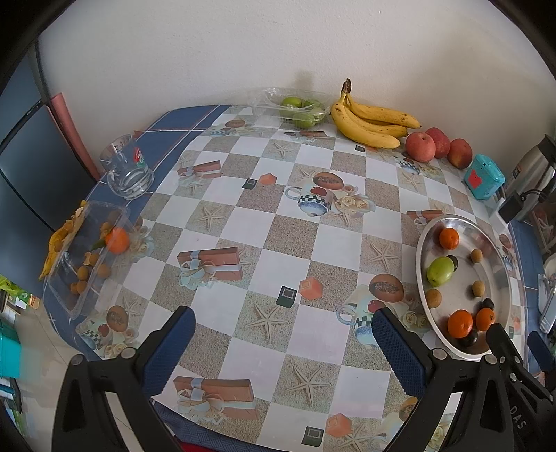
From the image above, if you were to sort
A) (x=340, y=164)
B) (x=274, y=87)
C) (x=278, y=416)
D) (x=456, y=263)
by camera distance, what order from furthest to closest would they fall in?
1. (x=274, y=87)
2. (x=340, y=164)
3. (x=456, y=263)
4. (x=278, y=416)

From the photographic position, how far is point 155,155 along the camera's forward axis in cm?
42.4

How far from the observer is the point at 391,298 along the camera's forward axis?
0.816 ft

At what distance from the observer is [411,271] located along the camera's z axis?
0.27 meters

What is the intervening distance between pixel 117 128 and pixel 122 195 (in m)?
0.71

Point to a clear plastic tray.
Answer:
(75, 299)

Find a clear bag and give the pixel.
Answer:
(301, 108)

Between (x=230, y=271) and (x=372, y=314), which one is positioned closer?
(x=372, y=314)

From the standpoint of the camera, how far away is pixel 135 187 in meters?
0.34

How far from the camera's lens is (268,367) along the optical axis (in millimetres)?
214

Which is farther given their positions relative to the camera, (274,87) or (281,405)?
(274,87)

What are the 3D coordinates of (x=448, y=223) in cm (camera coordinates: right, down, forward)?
(27.5, -3.6, 27.4)

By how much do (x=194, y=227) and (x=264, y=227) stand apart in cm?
11.1

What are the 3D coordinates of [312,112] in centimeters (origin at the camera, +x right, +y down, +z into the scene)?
(6.5, -27.6, 38.3)

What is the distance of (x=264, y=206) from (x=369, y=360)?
10.33 inches

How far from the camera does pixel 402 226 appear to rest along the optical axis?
0.30 metres

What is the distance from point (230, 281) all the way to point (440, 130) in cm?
57.5

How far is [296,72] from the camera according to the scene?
417mm

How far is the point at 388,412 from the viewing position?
0.17 metres
